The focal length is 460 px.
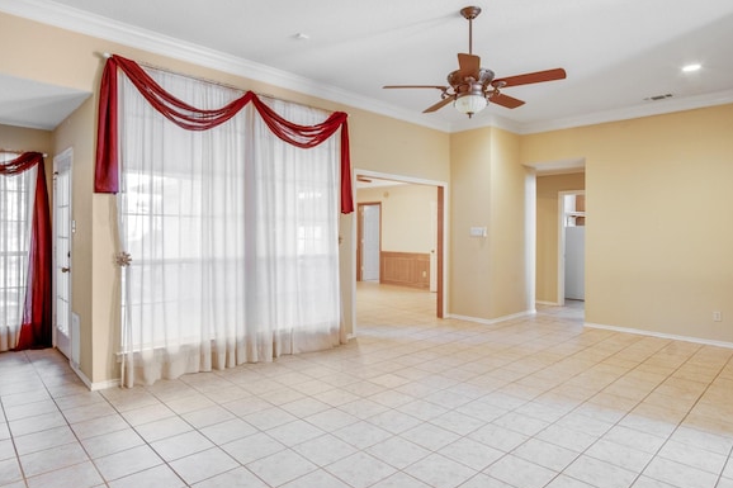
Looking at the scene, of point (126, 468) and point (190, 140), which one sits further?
point (190, 140)

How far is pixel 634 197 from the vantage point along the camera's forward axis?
6233mm

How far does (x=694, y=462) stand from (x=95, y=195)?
4608 millimetres

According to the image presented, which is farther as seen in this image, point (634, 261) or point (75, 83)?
point (634, 261)

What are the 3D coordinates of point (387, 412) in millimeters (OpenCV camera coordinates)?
(154, 1256, 3396)

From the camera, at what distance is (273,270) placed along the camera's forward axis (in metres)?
4.74

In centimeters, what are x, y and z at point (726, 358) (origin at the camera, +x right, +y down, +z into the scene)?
(391, 124, 506)

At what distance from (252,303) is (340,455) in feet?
7.30

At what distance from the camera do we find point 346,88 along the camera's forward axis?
547 centimetres

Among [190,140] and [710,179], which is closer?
[190,140]

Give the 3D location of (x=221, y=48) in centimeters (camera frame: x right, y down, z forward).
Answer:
(-138, -185, 431)

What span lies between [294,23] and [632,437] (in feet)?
13.0

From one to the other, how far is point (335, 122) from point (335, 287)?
1920mm

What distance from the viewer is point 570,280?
9.35m

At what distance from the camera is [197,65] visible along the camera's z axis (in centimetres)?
434

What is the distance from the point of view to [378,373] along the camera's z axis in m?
4.35

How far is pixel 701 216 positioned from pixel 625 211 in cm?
84

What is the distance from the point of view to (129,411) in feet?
11.0

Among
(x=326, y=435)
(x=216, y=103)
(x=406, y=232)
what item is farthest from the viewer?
(x=406, y=232)

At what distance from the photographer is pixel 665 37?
13.3ft

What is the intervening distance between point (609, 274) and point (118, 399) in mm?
6132

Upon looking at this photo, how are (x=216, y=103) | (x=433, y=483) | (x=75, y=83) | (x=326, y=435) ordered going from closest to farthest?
(x=433, y=483) < (x=326, y=435) < (x=75, y=83) < (x=216, y=103)

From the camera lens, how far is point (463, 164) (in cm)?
703
